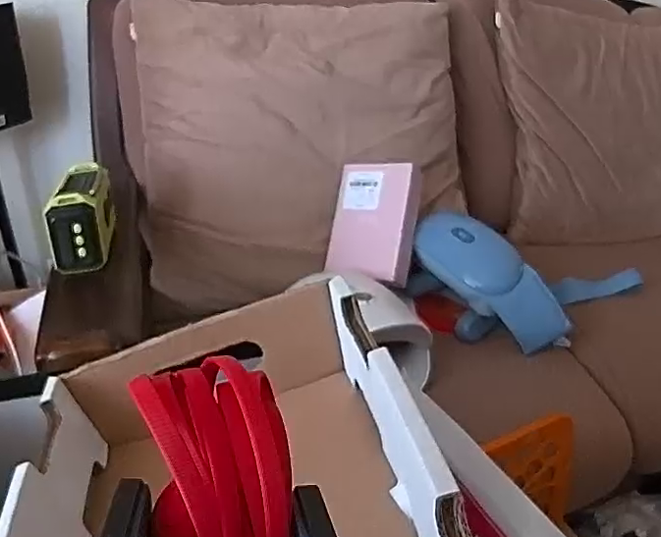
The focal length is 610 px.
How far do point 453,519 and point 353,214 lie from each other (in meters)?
0.715

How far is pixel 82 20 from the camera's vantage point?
1.051 metres

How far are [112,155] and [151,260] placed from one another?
34.4 centimetres

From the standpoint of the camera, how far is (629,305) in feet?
2.955

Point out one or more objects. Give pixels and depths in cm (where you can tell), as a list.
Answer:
- bundled flat red cable [233, 504]
- open cardboard box [370, 455]: 29.7 cm

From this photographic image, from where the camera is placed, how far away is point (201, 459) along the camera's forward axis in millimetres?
104

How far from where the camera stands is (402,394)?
24.0 cm

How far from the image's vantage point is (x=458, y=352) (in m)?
0.821

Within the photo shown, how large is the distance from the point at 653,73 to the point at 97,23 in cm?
117.4

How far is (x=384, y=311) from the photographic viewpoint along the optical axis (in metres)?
0.701

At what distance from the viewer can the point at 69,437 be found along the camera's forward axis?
0.307m

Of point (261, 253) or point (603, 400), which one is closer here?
point (603, 400)

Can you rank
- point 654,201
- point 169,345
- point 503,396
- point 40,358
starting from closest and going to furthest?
point 169,345
point 40,358
point 503,396
point 654,201

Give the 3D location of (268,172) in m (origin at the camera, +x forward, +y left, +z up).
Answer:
(0.907, 0.091, 0.146)

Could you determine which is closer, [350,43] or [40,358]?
[40,358]

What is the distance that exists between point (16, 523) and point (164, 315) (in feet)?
2.072

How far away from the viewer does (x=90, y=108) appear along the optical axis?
112.0 cm

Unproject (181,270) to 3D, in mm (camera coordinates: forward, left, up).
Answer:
(873, 219, -2)
